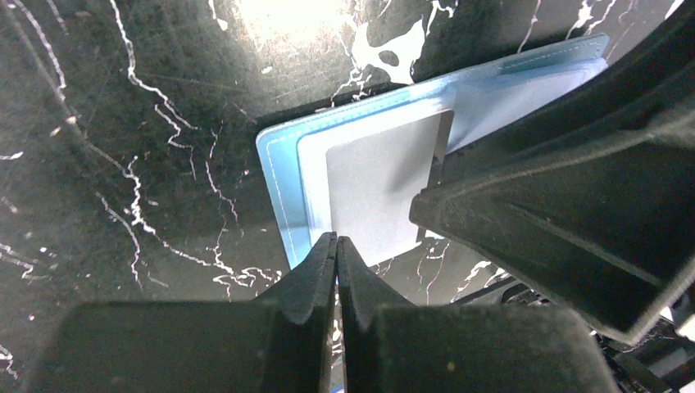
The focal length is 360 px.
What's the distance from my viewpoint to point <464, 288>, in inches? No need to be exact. The camera is 12 inches from point <464, 288>.
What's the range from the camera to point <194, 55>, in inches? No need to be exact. Roughly 4 inches.
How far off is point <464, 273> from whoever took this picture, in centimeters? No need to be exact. Point <464, 273> sits about 29 centimeters away.
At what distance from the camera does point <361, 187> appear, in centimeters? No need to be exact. 15 centimeters.
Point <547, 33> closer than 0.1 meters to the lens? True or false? False
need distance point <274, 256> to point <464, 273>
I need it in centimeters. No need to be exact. They're about 18 centimeters apart.
